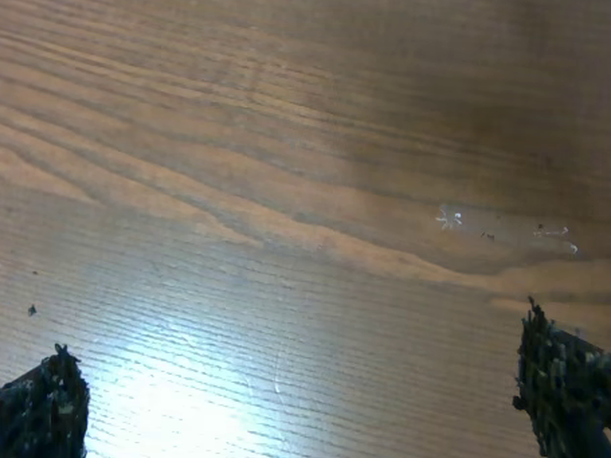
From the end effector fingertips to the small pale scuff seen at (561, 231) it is 228 mm.
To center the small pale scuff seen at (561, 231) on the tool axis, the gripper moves 160 mm right and 40 mm down.
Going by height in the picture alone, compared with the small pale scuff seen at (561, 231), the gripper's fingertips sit lower.
